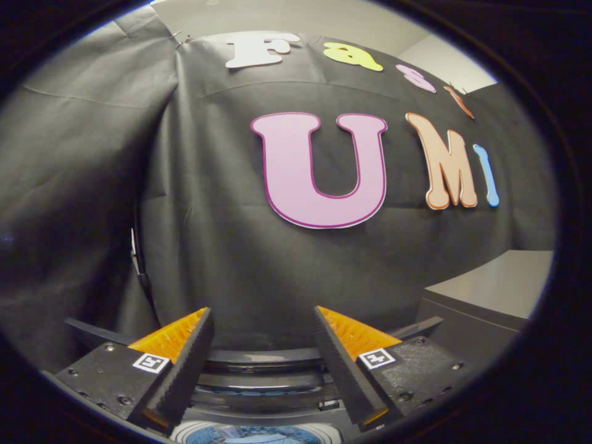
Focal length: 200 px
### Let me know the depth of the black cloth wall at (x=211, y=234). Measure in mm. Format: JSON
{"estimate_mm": 356}

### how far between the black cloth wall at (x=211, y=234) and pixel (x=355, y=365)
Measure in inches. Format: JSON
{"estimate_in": 13.7}

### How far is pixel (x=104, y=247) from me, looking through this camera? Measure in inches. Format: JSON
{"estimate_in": 8.7}

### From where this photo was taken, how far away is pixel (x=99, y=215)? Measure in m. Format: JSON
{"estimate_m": 0.209}

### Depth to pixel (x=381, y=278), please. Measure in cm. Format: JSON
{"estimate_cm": 39.7}

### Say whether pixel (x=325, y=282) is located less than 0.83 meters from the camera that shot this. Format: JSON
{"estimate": true}

